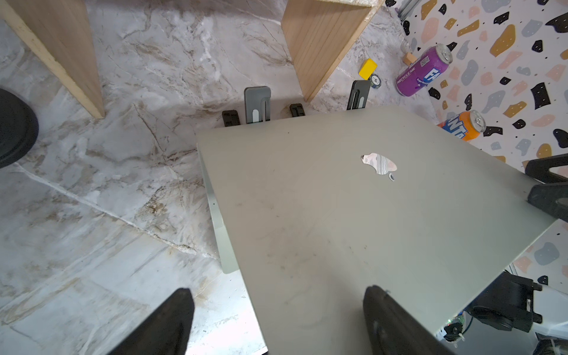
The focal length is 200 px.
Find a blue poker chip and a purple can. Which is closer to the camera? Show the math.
Blue poker chip: pixel (377, 85), depth ~ 53.7 cm
Purple can: pixel (436, 58), depth ~ 46.3 cm
Comparison: 46.3 < 53.7
Answer: purple can
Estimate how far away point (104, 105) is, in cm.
31.7
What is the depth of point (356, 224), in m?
0.139
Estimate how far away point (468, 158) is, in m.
0.236
